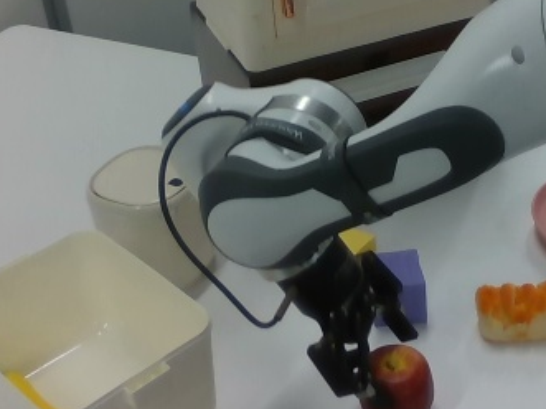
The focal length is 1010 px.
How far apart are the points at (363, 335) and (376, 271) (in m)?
0.084
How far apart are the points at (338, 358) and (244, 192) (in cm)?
24.2
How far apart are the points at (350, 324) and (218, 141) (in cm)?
22.5
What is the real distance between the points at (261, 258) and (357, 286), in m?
0.188
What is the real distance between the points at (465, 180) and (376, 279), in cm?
34.7
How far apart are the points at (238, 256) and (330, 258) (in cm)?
16.2
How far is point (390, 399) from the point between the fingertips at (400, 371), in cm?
4.9
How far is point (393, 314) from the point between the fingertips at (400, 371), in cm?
5.7
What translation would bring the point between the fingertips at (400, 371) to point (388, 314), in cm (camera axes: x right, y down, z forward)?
-1.0, -5.4, 2.1
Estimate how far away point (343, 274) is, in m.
0.924
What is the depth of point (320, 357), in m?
0.919
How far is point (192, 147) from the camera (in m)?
0.858
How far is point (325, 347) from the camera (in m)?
0.912
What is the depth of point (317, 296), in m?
0.921
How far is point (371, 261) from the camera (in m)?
1.004
